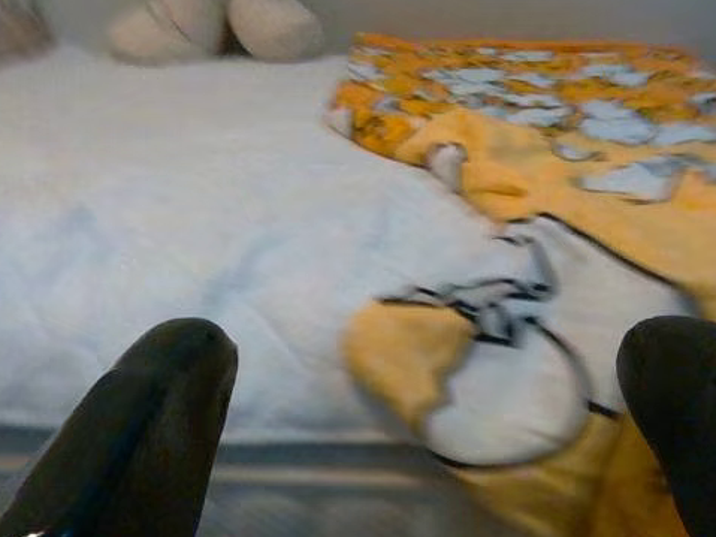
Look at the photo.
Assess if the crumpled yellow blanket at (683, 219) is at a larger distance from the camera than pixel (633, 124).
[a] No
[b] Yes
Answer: a
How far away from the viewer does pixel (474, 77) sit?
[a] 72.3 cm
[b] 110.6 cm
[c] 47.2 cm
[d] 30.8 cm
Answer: b
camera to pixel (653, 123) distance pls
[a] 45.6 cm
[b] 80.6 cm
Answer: b
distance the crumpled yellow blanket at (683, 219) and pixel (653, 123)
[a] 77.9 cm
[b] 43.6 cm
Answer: b
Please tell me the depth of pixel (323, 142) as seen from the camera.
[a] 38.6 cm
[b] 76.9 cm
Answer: b
